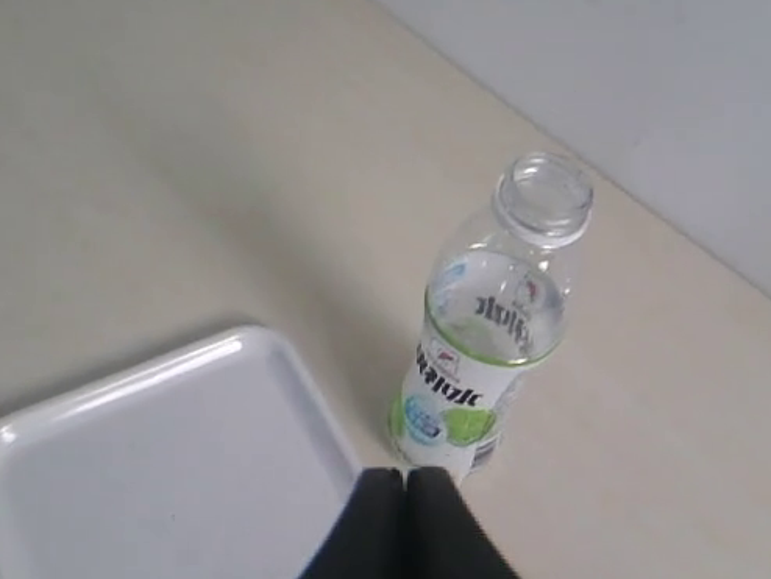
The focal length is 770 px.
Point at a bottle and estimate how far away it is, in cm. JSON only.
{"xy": [498, 291], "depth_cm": 33.6}
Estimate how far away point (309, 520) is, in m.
0.45
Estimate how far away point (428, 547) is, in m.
0.09
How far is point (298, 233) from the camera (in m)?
0.58
